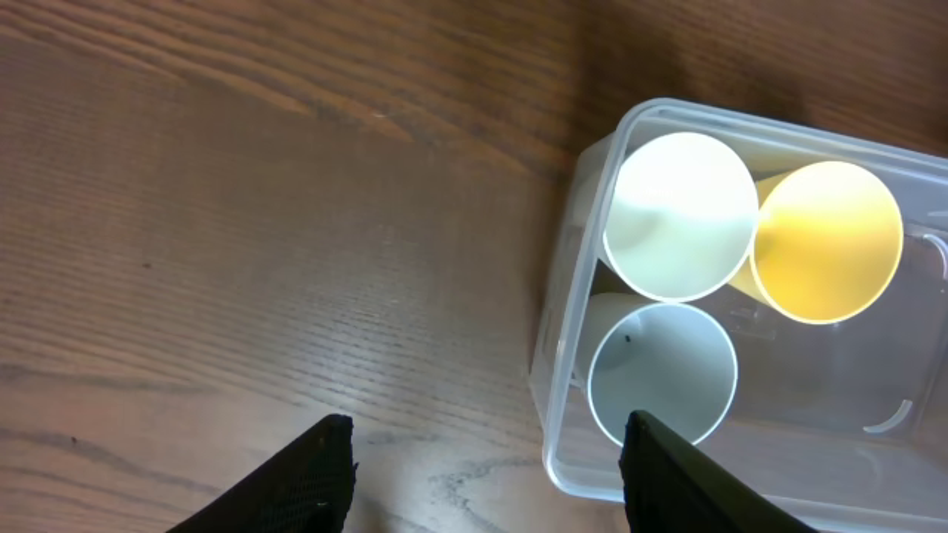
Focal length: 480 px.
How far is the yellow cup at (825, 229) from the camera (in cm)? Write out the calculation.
Actual size ≈ 7.9 cm
Endpoints: (801, 321), (843, 162)
Size in the image = sqrt((843 - 801)^2 + (321 - 162)^2) = 164 px
Distance from the camera = focal length * actual size / size in the image = 480 * 7.9 / 164 = 23.1 cm
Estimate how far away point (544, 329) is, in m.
0.307
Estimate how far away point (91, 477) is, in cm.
30.4
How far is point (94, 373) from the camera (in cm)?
29.5
